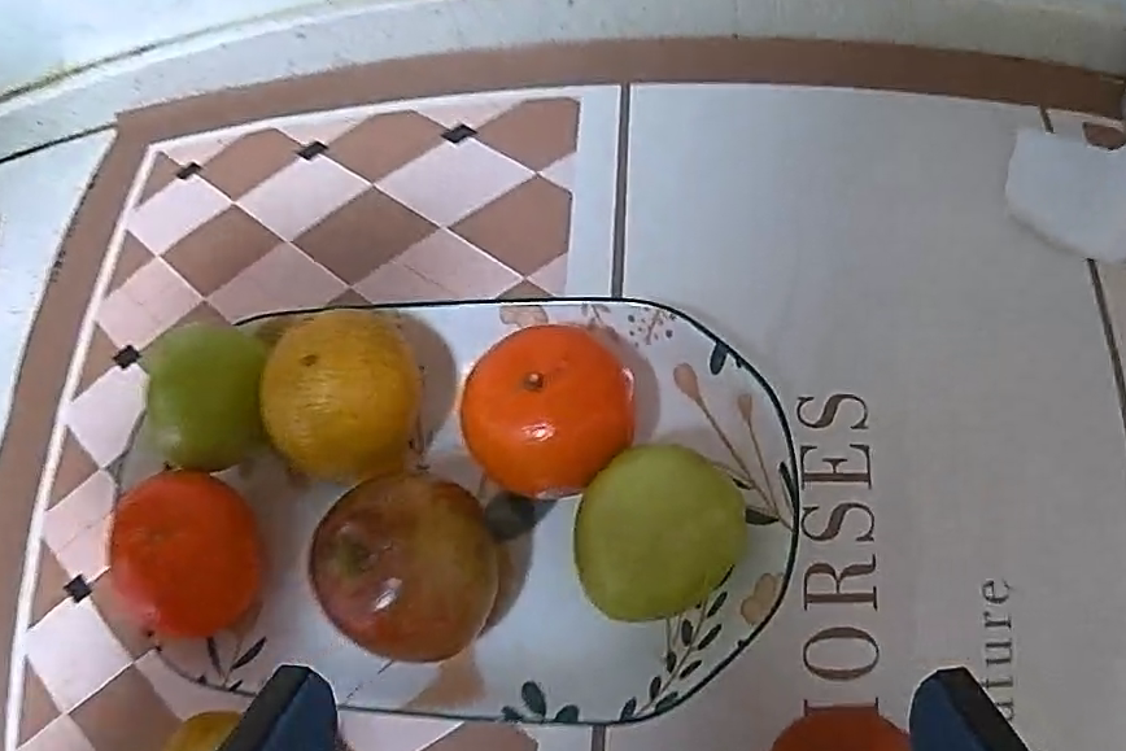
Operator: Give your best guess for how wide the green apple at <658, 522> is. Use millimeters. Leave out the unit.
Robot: 56
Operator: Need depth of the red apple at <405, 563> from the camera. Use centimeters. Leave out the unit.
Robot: 23.7
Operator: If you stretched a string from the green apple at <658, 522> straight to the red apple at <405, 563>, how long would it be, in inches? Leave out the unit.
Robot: 3.1
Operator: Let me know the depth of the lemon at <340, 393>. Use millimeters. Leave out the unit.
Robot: 261
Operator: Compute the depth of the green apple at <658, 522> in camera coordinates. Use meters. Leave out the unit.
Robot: 0.240
